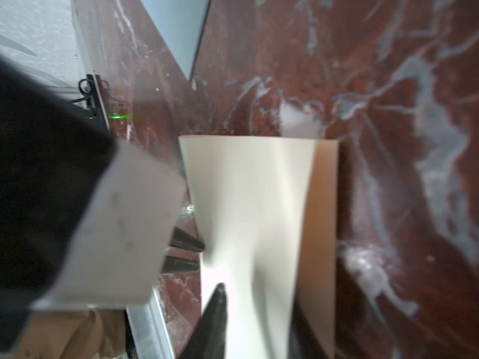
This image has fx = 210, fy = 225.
How far should the fingers shift up or down, in the wrist frame, to be in line with the paper at 240,194? (Unit: centimeters)
=> up 3.0
what's the forward distance to the paper at 240,194 from the fingertips along the gripper's pointing direction
(Unit: centimeters)
=> 2.7
Relative to my fingertips, how far to the side is the paper at 240,194? (Unit: centimeters)
=> left 0.6
